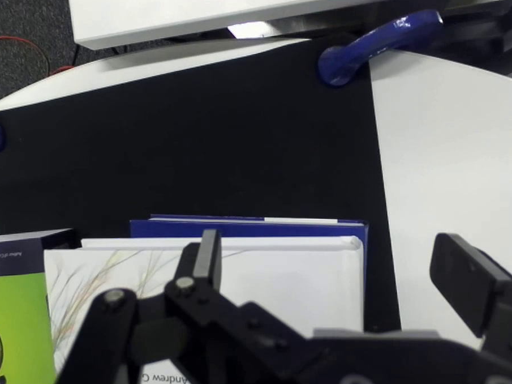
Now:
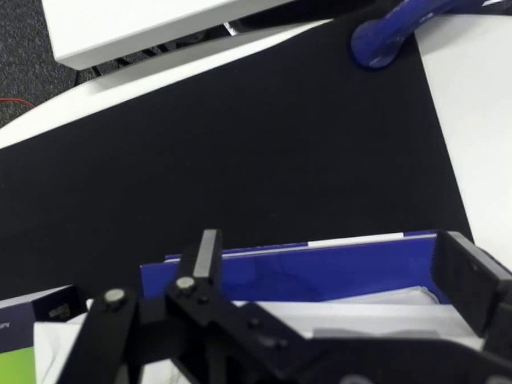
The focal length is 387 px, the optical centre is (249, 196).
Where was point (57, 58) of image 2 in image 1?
[77, 40]
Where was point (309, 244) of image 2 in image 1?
[266, 220]
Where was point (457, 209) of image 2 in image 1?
[380, 206]
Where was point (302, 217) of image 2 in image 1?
[264, 197]
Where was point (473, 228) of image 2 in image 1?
[390, 222]
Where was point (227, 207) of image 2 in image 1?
[205, 181]
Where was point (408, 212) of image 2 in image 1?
[344, 203]
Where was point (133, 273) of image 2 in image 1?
[123, 224]
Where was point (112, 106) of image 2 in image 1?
[119, 84]
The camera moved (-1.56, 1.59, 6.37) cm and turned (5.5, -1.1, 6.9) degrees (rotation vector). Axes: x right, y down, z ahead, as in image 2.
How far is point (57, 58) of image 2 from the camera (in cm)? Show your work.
In image 1: (77, 40)
Lens distortion: small
Without the rotation = (77, 40) rotated by (-5.5, 1.1, -6.9) degrees = (76, 103)
Parallax in y = 103 - 58 = 45 px
Pixels from centre = 103 - 196 = -93 px
Depth = (focal length * move down - pixels from centre * move ahead) / parallax = (387 * 1.59 - (-93) * 6.37) / 45 = (615.33 - (-592.41)) / 45 = 1207.74 / 45 = 26.8 cm
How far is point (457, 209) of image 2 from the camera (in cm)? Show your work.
In image 1: (380, 206)
Lens distortion: small
Without the rotation = (380, 206) rotated by (-5.5, 1.1, -6.9) degrees = (392, 227)
Parallax in x = 392 - 457 = -65 px
Pixels from centre = 392 - 249 = 143 px
Depth = (focal length * move right - pixels from centre * move ahead) / parallax = (387 * (-1.56) - 143 * 6.37) / (-65) = (-603.72 - 910.91) / (-65) = -1514.63 / (-65) = 23.3 cm
